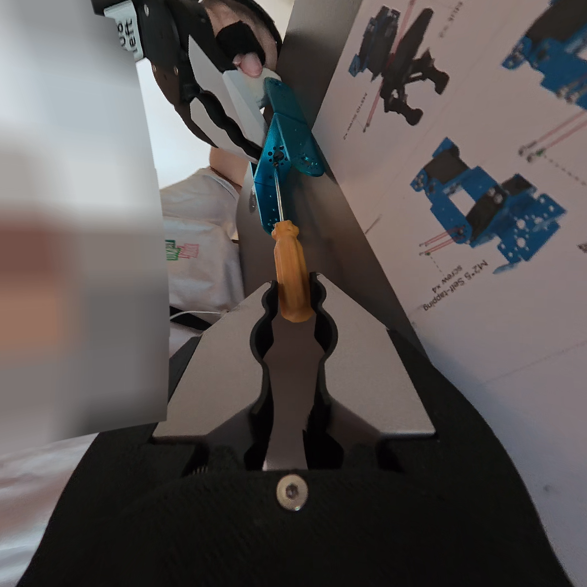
Tell me how far into the scene the spot at [272, 533] sits, measured from the camera.
A) 21 cm
B) 45 cm
C) 10 cm
D) 4 cm
Answer: D
Tell me how far into the scene the spot at [476, 207] sits, measured from the camera.
A) 8 cm
B) 4 cm
Answer: A
Tell me how far into the scene the spot at [432, 51] sits, measured from the camera.
A) 11 cm
B) 81 cm
C) 21 cm
D) 41 cm
Answer: A
Tell me how far into the scene the spot at [223, 417] sits, measured from the camera.
A) 7 cm
B) 4 cm
Answer: A
Tell me how far into the scene the spot at [484, 456] sits, measured from the camera.
A) 6 cm
B) 3 cm
C) 4 cm
D) 2 cm
Answer: A
